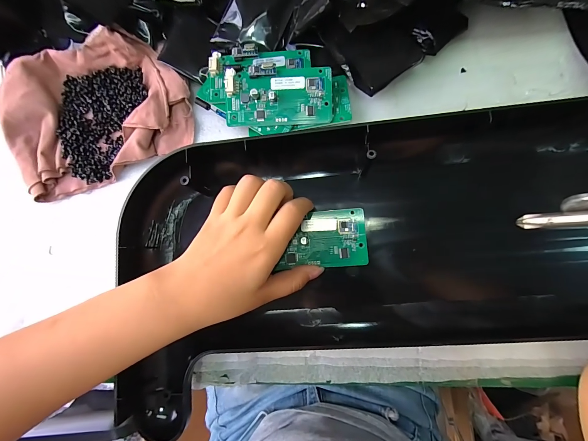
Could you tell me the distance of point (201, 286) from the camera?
0.589 feet

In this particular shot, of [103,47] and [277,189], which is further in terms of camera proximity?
[103,47]

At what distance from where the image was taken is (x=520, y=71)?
23.8cm

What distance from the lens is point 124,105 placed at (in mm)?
266

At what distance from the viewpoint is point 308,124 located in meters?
0.239

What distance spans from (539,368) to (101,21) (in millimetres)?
476

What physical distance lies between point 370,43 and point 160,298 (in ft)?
0.839

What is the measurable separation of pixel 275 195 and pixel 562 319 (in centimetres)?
21.9

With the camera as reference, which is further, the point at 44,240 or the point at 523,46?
the point at 44,240

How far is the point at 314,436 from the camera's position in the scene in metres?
0.325

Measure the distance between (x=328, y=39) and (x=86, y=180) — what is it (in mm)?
264

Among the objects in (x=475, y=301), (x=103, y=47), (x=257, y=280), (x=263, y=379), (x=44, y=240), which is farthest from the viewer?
(x=44, y=240)

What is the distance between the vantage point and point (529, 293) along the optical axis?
202 mm

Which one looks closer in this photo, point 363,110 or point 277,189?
point 277,189

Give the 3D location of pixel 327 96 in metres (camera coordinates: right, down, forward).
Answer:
(0.029, -0.108, 0.235)

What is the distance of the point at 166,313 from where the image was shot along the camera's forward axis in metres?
0.179

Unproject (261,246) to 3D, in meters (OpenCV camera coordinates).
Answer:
(-0.022, 0.018, 0.188)

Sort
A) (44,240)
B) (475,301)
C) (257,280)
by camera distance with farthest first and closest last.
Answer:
(44,240), (475,301), (257,280)

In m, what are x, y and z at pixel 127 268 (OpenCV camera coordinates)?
(-0.132, 0.038, 0.215)

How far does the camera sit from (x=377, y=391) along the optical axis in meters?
0.386

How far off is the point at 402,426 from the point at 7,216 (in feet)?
1.982

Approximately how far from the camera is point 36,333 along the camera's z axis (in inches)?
6.64

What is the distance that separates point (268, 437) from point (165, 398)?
0.683ft
